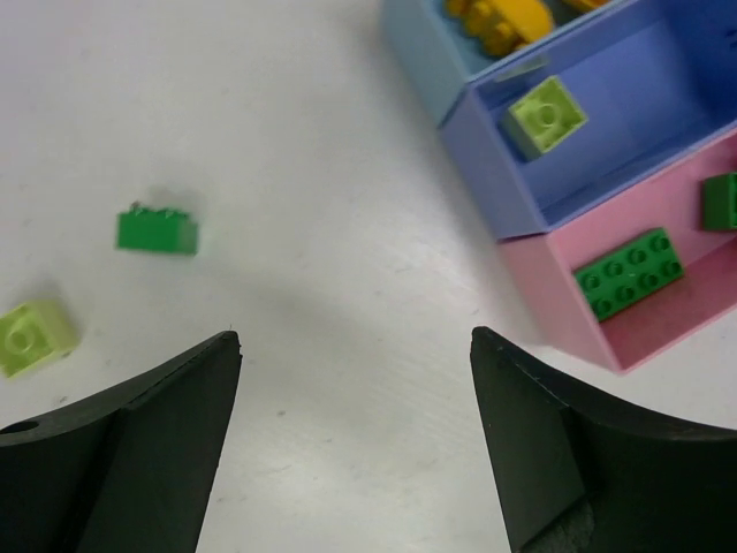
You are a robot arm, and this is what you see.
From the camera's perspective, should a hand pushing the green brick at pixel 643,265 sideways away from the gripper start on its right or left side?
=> Left
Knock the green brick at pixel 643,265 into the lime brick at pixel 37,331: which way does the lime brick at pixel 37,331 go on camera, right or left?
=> Left
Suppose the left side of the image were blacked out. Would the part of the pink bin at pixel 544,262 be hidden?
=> No
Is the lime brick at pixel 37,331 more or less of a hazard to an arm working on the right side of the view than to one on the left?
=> Less
